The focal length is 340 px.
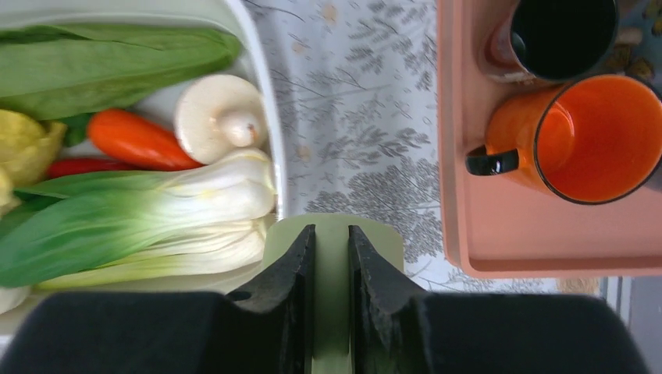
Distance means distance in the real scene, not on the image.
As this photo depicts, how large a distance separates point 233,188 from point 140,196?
76 millimetres

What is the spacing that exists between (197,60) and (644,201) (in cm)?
42.1

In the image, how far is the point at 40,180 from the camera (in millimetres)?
305

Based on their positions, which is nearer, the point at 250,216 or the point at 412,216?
the point at 250,216

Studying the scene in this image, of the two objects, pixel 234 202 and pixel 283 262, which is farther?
pixel 234 202

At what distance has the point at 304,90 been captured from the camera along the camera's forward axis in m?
0.321

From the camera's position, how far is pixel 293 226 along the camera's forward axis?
0.168 m

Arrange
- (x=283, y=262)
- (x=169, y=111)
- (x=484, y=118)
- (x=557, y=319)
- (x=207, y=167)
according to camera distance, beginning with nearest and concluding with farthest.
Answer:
(x=557, y=319) → (x=283, y=262) → (x=207, y=167) → (x=484, y=118) → (x=169, y=111)

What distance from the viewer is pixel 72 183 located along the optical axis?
0.866 feet

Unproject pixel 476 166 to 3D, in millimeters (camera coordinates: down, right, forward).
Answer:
(-18, 103, 244)

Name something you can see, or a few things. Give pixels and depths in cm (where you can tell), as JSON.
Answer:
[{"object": "salmon-pink rectangular tray", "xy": [461, 195], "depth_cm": 29.4}, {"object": "white oblong plastic tub", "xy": [261, 93]}, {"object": "white mushroom", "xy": [218, 117]}, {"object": "black handle", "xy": [495, 162], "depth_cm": 23.5}, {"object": "dark mug", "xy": [558, 35], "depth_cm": 22.5}, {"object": "red-orange carrot", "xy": [133, 140], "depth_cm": 29.3}]

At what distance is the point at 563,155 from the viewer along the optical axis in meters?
0.302

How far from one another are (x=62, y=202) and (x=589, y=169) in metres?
0.411

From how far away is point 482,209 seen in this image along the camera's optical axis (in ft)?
1.040

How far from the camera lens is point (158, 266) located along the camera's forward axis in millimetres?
324

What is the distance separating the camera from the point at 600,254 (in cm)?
31.9

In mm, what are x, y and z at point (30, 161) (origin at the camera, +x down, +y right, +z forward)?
(-25, -261, 287)

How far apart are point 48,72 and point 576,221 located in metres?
0.475
